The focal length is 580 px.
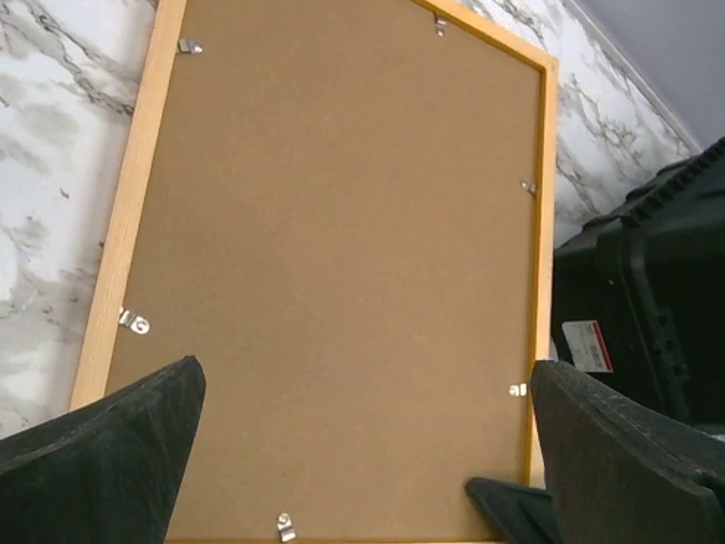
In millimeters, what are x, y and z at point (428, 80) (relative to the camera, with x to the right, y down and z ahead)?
(53, -152, 462)

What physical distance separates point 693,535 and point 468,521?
375mm

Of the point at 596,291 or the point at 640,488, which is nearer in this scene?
the point at 640,488

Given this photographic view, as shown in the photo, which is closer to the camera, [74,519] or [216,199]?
[74,519]

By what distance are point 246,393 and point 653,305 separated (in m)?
0.339

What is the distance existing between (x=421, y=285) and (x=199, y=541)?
8.73 inches

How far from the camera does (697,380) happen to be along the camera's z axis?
0.467m

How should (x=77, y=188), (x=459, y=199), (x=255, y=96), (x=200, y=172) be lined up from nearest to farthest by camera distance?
(x=77, y=188)
(x=200, y=172)
(x=255, y=96)
(x=459, y=199)

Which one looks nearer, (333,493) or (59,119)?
(59,119)

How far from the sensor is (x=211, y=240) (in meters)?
0.353

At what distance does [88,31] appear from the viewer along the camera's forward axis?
1.145 feet

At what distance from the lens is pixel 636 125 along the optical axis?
2.480 feet

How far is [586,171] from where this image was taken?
26.07 inches

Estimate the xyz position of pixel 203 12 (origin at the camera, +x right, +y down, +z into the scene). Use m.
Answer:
(-0.100, -0.164, 0.379)

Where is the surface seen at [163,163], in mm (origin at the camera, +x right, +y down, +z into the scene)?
(-116, -63, 348)

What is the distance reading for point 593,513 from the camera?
0.330 ft

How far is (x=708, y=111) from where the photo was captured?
2.726 ft

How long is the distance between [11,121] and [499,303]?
1.131 ft

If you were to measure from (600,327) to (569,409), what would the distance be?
0.443 meters

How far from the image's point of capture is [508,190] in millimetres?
485

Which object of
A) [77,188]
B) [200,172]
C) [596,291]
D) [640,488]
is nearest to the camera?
[640,488]

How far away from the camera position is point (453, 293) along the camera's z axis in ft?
1.438
